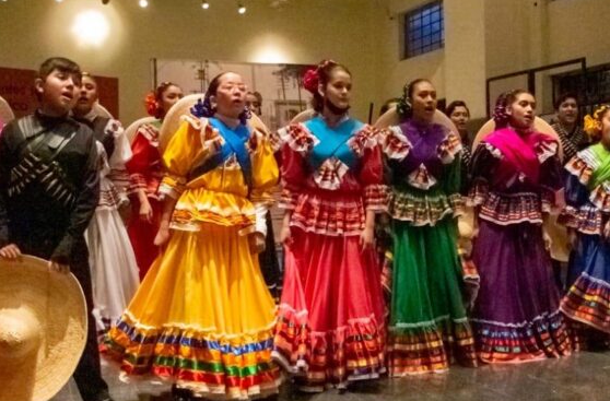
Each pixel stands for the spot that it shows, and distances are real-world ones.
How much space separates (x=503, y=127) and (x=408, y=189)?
0.85 metres

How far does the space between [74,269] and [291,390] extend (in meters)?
1.32

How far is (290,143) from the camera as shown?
4.21 metres

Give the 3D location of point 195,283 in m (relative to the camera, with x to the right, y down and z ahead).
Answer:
(-0.52, 0.39, 3.77)

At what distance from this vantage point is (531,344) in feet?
15.9

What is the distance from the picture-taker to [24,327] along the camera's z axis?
127 inches

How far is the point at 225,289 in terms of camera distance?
12.5ft

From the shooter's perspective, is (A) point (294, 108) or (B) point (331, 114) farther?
(A) point (294, 108)

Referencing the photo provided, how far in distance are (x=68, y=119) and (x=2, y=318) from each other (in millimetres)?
905

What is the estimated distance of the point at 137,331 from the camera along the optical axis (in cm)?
382

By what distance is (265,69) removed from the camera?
1266 centimetres

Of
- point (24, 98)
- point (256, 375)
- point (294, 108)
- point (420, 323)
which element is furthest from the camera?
point (294, 108)

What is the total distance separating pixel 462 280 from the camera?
15.3 ft

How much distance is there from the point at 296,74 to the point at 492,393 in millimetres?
9296

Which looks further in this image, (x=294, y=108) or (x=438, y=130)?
(x=294, y=108)

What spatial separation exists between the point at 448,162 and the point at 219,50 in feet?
28.0

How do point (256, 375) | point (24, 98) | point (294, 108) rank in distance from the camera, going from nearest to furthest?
point (256, 375) → point (24, 98) → point (294, 108)

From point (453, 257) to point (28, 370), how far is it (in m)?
2.45

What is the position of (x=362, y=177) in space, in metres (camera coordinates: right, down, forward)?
(0.31, -0.12, 4.29)

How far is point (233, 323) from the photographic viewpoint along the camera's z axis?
378 centimetres

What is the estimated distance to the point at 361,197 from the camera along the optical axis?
431 cm

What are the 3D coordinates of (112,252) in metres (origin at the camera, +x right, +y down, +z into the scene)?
(-1.30, 0.35, 5.34)

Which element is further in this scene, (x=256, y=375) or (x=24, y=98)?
(x=24, y=98)
